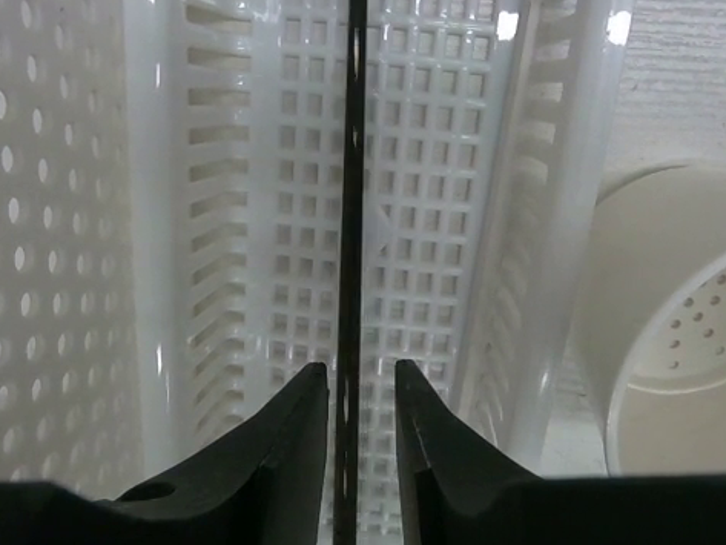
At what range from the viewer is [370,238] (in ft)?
0.59

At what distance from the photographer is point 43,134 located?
115mm

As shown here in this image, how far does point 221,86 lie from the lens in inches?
6.47

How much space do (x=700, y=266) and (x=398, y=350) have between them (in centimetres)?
10.6

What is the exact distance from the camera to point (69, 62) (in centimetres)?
12.1

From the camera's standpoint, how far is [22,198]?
0.11 m

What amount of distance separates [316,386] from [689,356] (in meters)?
0.12

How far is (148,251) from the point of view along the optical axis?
0.495ft

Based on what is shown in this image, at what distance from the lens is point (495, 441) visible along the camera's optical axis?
165mm

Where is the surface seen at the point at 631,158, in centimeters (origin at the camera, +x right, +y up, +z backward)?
(7.4, 3.1, -16.5)

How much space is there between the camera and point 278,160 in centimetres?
17.6

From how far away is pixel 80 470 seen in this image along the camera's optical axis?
138 mm

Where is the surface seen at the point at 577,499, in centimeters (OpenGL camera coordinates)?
(1.2, -1.2, -3.2)

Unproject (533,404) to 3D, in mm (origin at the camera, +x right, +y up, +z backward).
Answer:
(42, -32, -146)

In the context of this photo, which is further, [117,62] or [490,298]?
[490,298]

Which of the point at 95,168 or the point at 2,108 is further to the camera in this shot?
the point at 95,168

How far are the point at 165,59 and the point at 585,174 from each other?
0.319 feet

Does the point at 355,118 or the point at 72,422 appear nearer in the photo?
the point at 72,422

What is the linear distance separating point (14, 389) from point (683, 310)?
6.70 inches

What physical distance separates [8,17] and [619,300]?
11.8 cm

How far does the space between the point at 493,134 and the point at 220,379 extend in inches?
4.38

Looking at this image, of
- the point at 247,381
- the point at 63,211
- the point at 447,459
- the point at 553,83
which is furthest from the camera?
the point at 247,381

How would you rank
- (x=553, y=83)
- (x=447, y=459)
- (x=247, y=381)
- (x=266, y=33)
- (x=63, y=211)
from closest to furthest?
(x=447, y=459) < (x=63, y=211) < (x=553, y=83) < (x=266, y=33) < (x=247, y=381)
